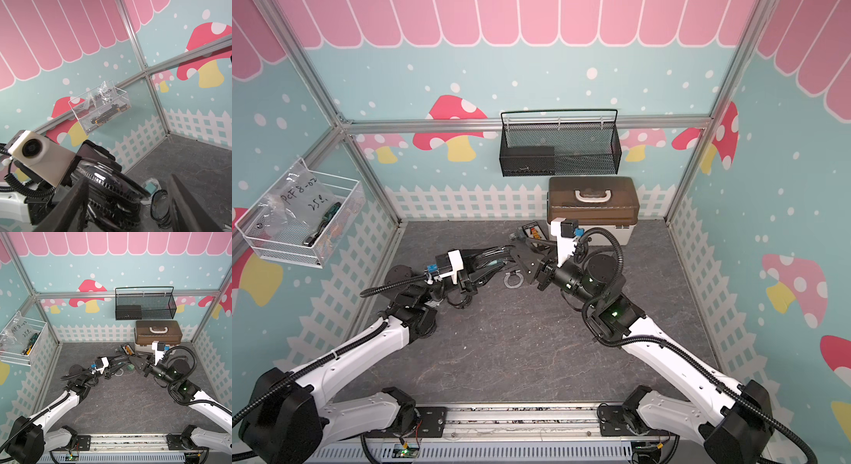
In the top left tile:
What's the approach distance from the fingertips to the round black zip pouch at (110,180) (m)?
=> About 0.009 m along the axis.
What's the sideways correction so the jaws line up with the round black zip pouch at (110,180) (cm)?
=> It's 1.3 cm left.
